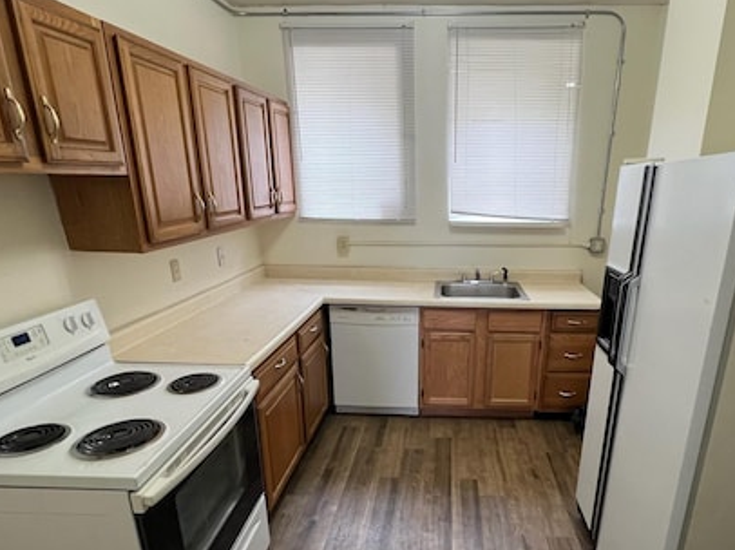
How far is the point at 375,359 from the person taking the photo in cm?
313

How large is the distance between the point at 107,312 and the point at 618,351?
82.5 inches

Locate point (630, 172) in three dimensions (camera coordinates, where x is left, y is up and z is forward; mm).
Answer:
(-1000, 380, 1761)

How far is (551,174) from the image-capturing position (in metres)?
3.30

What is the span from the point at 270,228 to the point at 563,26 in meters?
2.38

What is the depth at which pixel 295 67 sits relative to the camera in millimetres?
3476

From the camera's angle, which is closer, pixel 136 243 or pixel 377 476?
pixel 136 243

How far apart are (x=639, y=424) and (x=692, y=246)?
64cm

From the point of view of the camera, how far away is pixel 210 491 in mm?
1586

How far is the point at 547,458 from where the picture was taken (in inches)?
103

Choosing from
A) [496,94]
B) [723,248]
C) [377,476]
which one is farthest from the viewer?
[496,94]

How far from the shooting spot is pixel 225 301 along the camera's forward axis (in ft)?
10.0

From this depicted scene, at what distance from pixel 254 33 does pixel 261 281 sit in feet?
5.34

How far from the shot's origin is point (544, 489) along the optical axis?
7.67ft

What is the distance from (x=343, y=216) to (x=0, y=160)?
2343 millimetres

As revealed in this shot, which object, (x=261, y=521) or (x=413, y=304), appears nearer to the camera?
(x=261, y=521)

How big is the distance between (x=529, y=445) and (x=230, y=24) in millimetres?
3286

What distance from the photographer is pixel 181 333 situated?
244cm

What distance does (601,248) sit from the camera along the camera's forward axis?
10.8ft

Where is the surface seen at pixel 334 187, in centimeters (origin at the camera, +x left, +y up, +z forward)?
(21, 60, 357)

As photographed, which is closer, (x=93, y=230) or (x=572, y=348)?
(x=93, y=230)

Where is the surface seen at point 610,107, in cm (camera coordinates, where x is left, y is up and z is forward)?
(-163, 109, 316)

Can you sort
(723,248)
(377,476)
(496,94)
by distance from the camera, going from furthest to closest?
(496,94) > (377,476) > (723,248)
